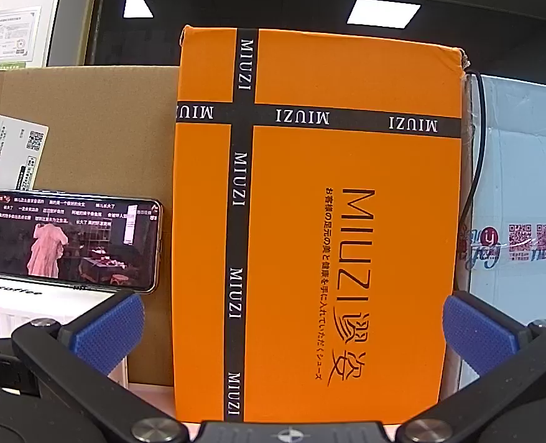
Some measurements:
Q: Estimate depth: point (362, 134). (Unit: metres) Digits only.
A: 0.309
Q: I want to know how far point (263, 365) is from the camera. (Unit: metres) Digits only.
A: 0.321
Q: Need depth of point (280, 174) from the camera. (Unit: metres) Digits only.
A: 0.310
Q: which one is more distant point (77, 87) or point (205, 113)
A: point (77, 87)
Q: How far is point (280, 174) away from point (511, 25), in metres? Digits only.
A: 3.486
Q: Find which of point (511, 25) and point (440, 179) lies farther from the camera.
A: point (511, 25)
